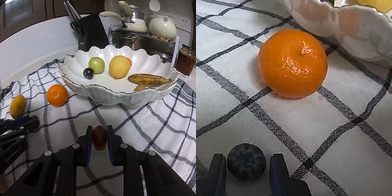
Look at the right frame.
distance camera the blueberry @ 246,166
No need to be exact. 12 cm.
How much distance separates the camera from the checked cloth @ 344,147? No need to be exact. 15 cm.
What depth would a depth sensor at the camera report for pixel 331,112? No need to be exact. 16 cm.
Of the two, pixel 229,63 and pixel 238,136, which is closest to the camera? Pixel 238,136.
Determine whether pixel 251,90 is positioned farther from the camera than pixel 239,10. Reply YES or NO. NO.
Compare the depth of pixel 206,89 and pixel 285,158. Which is farther? Pixel 206,89.
So how far is pixel 238,136 from the checked cloth @ 344,147? No need to be exact. 7 cm.
So how far is pixel 206,89 from the blueberry @ 246,166? No need to be exact. 7 cm.
